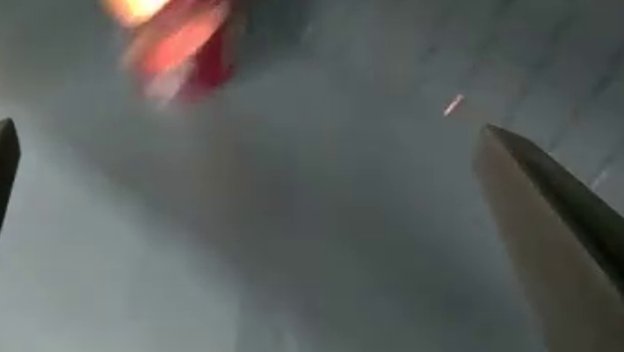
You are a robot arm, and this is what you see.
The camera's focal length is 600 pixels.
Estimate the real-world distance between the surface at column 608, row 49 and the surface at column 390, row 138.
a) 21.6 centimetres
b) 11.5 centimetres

b

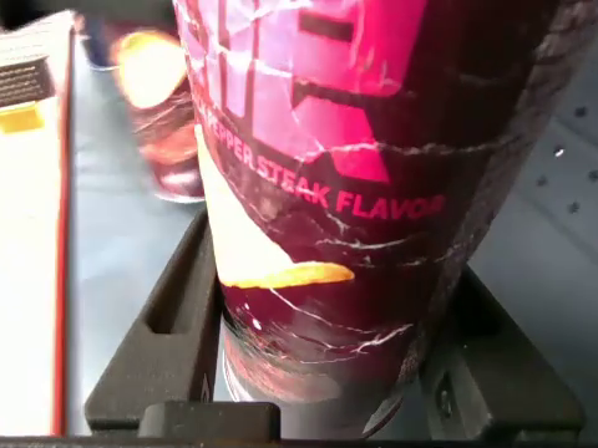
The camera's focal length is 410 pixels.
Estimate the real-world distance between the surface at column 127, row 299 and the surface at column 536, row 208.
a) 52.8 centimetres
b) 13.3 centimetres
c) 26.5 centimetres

c

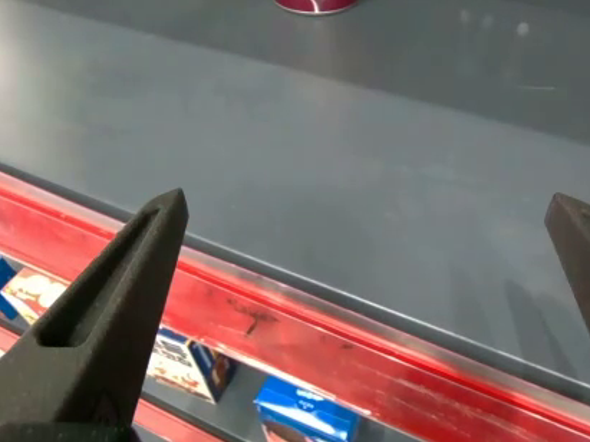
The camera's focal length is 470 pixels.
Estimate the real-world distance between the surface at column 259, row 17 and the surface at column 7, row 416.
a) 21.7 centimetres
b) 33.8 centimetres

b

